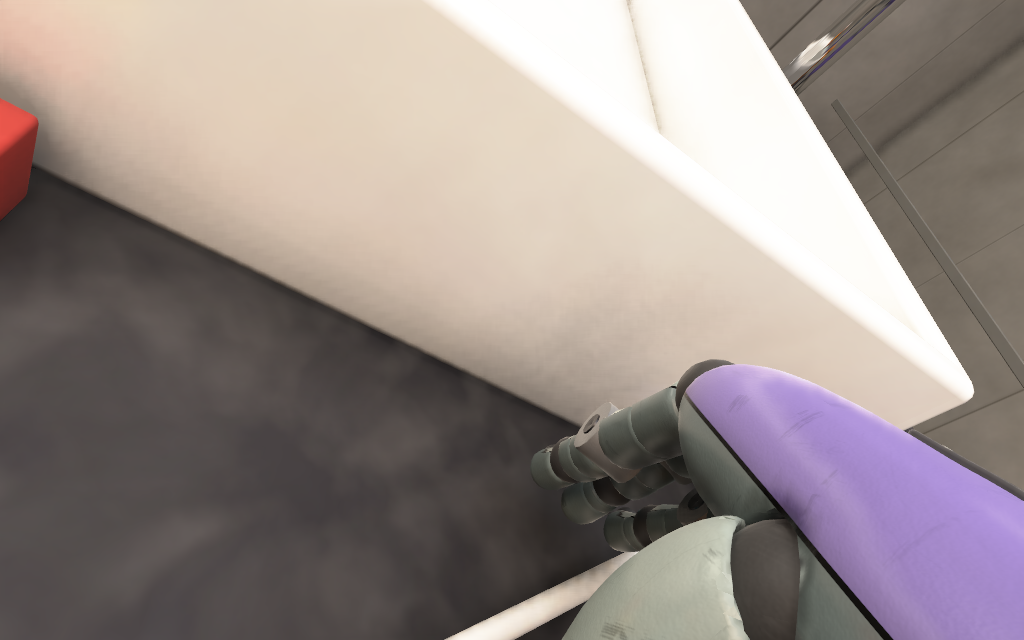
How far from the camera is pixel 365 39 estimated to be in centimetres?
14.5

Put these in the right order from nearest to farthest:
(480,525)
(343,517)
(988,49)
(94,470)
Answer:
(94,470), (343,517), (480,525), (988,49)

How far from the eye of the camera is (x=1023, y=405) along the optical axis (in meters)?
1.226

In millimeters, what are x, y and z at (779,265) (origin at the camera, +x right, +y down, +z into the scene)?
(82, -17, 189)

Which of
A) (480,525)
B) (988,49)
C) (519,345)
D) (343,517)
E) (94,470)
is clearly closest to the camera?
(94,470)

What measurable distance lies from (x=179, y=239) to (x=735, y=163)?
0.337 m

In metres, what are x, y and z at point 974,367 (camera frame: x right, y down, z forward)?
(1.007, 0.103, 1.333)

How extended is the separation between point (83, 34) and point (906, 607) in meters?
0.191

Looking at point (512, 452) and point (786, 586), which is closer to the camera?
point (786, 586)

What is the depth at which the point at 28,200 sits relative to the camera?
0.558 feet

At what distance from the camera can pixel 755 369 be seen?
0.114 m

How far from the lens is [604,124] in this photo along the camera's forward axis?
15.8 centimetres

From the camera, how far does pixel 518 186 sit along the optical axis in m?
0.172

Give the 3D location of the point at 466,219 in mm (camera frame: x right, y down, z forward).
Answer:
(-13, -30, 181)

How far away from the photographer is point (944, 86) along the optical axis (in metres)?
1.685

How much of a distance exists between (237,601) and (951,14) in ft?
6.626

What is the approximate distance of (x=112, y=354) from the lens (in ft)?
0.527

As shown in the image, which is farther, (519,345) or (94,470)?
(519,345)

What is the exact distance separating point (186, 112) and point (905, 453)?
0.174 meters

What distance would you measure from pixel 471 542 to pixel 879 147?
2.054m

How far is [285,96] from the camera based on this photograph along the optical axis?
0.156 m

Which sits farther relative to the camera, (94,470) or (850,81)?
(850,81)

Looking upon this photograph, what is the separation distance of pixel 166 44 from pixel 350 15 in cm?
4.7
